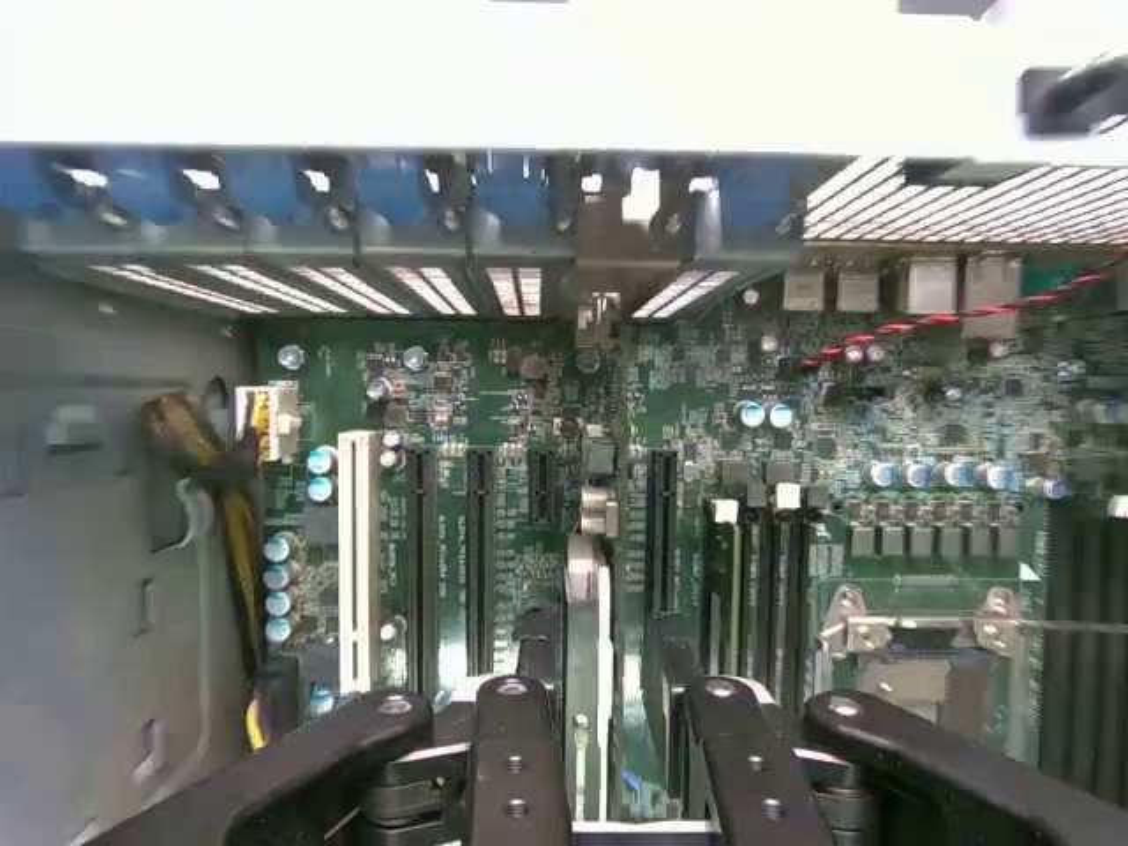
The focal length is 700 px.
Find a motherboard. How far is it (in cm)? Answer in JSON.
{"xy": [808, 476], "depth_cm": 24.1}
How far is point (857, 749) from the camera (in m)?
0.093
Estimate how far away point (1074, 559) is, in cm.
24.5
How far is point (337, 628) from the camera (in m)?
0.238
